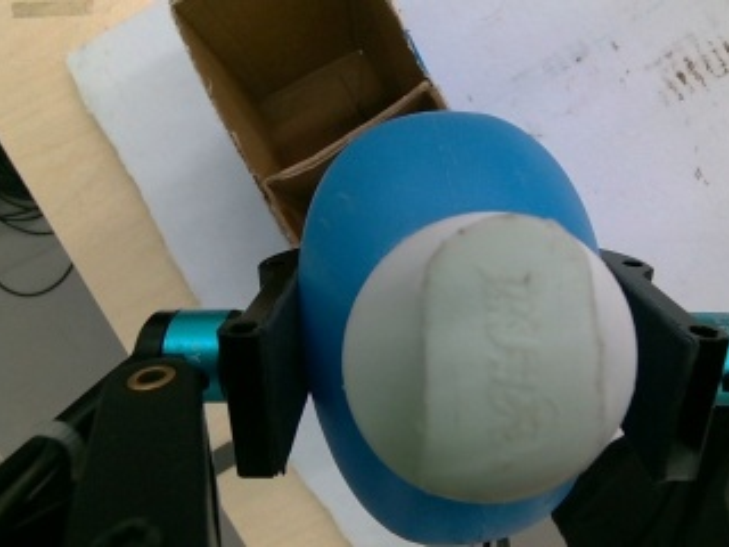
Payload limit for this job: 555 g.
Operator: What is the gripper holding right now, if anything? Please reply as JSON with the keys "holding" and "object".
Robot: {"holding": true, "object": "blue container with a round white cap"}
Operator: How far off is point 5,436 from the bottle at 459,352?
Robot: About 56.7 inches
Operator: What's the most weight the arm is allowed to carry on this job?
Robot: 555 g
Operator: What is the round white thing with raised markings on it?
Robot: It is the cap on top of a blue container.
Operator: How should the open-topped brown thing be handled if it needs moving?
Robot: Gently, without crushing its thin walls.
